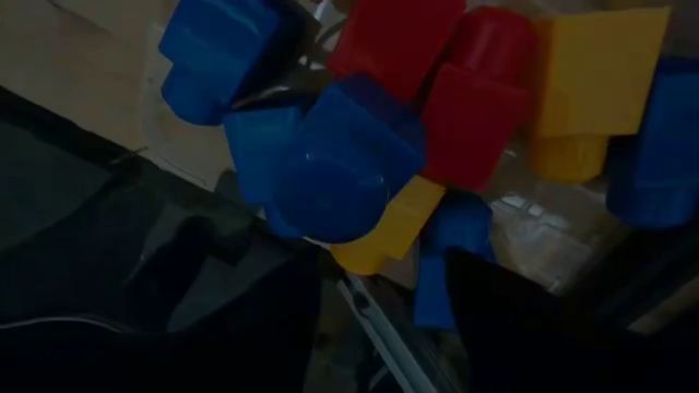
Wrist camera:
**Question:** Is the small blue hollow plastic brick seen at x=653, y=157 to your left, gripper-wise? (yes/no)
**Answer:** no

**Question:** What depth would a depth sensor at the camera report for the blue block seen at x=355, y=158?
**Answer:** Depth: 75 mm.

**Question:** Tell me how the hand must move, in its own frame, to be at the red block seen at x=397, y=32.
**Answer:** 4 mm right, 65 mm up and 30 mm forward in the hand's frame.

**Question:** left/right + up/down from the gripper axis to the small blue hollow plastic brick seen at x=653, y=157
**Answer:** The alignment correction needed for the small blue hollow plastic brick seen at x=653, y=157 in the end effector's frame is 91 mm right and 26 mm up.

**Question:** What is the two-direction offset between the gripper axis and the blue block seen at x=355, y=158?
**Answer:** 10 mm left and 37 mm up to line up with the blue block seen at x=355, y=158.

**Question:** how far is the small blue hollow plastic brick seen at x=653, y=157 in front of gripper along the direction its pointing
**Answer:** Approx. 21 mm.

